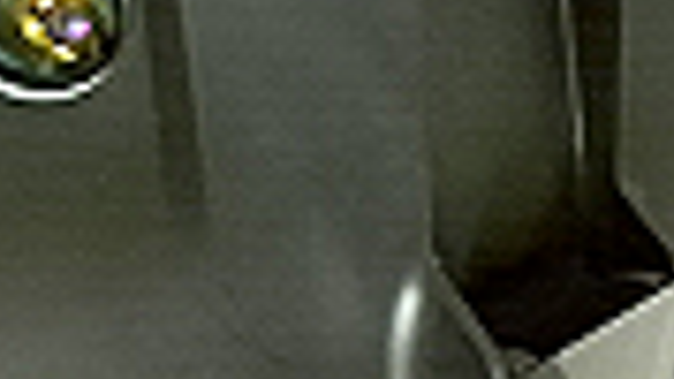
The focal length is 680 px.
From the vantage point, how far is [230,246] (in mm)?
277

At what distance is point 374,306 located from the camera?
1.065ft

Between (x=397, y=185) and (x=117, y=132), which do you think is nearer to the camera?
(x=117, y=132)

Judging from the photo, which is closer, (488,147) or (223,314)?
(223,314)

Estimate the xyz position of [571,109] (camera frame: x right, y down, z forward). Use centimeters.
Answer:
(17.0, -5.8, 48.1)

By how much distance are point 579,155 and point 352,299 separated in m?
0.259

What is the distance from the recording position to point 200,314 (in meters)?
0.272

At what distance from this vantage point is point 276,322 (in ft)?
0.957

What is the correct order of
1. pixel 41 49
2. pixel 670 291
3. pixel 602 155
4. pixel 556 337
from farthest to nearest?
pixel 602 155
pixel 556 337
pixel 670 291
pixel 41 49

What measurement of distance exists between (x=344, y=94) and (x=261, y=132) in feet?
0.150

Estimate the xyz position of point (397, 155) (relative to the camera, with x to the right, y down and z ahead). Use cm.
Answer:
(3.0, -1.6, 32.9)

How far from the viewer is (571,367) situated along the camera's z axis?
0.326 metres

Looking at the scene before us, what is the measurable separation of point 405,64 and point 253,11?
0.268 ft

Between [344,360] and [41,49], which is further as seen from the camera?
[344,360]

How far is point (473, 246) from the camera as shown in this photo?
1.420ft

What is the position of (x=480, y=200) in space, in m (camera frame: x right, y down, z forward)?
(0.093, 0.007, 0.431)

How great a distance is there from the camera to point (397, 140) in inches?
12.93

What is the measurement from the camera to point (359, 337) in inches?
12.59

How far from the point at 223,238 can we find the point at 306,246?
0.129 feet

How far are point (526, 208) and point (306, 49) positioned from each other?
0.231 metres

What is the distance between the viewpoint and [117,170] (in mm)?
251

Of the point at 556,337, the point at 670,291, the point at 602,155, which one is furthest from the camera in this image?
the point at 602,155
